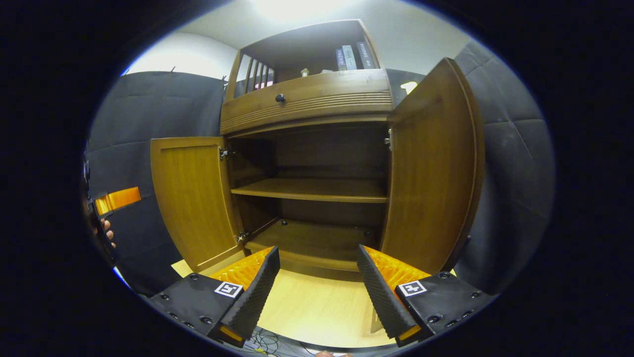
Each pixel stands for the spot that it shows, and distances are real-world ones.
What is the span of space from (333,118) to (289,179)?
45.1cm

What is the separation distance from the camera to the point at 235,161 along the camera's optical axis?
0.565m

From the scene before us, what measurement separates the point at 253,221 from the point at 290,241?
201mm

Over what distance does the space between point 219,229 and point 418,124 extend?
0.673 meters

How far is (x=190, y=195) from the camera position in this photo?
0.387 metres

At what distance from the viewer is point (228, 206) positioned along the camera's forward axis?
54.3cm

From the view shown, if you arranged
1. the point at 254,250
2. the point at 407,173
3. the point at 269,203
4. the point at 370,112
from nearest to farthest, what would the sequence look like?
1. the point at 407,173
2. the point at 370,112
3. the point at 254,250
4. the point at 269,203

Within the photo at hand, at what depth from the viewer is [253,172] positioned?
26.78 inches

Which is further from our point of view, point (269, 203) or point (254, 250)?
point (269, 203)

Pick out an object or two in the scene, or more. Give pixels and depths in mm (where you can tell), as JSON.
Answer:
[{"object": "bare shelves", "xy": [312, 189], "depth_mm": 516}, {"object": "light wooden floor", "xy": [317, 307]}]

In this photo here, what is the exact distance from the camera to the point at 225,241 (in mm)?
516

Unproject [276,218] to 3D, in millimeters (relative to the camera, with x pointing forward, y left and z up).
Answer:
(874, 239, -237)

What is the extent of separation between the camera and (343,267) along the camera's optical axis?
0.484 m

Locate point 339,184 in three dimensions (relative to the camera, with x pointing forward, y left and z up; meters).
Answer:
(0.583, -0.078, -0.008)

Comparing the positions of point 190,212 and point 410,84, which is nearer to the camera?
point 190,212

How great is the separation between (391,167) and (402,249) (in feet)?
0.664

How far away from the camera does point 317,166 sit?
2.609ft

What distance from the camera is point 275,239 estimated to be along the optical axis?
67.1 centimetres
